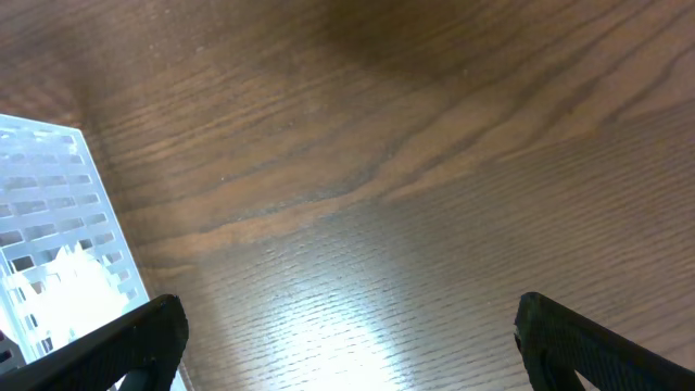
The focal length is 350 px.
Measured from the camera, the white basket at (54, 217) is 0.20 m away.
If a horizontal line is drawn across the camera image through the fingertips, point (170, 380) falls below it.
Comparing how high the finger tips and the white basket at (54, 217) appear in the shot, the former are lower.
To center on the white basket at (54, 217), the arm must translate left.
